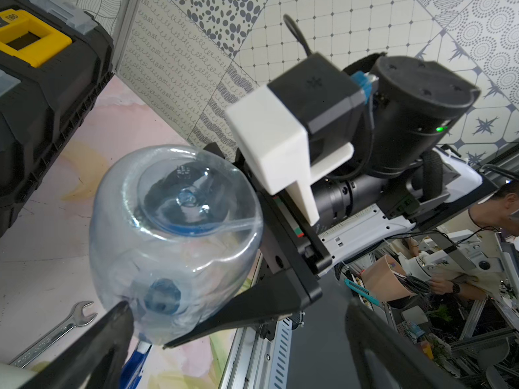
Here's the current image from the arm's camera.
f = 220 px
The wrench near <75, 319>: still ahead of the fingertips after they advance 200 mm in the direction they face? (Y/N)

N

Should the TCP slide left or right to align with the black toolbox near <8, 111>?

left

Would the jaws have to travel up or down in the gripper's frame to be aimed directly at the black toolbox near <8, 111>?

up

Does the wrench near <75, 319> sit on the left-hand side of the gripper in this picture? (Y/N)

Y

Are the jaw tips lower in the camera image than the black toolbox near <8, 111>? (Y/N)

Y

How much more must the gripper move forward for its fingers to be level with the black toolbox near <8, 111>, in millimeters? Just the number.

171

